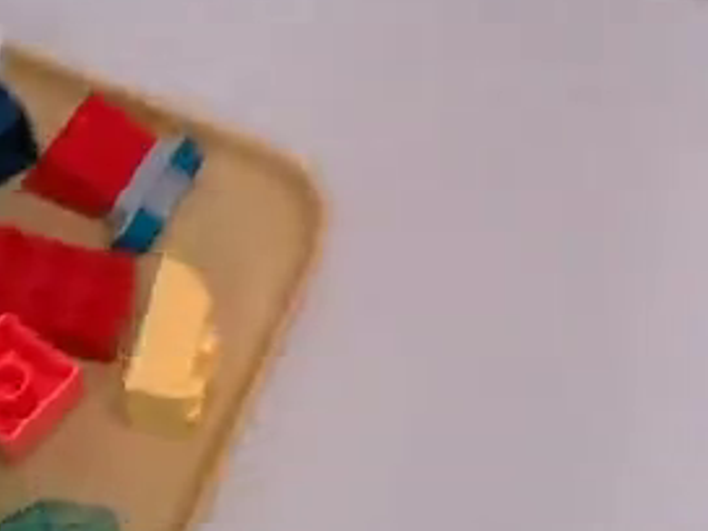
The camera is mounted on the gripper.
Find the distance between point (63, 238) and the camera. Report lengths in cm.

36.2

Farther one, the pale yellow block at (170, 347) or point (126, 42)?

point (126, 42)

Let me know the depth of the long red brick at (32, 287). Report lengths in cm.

32.7

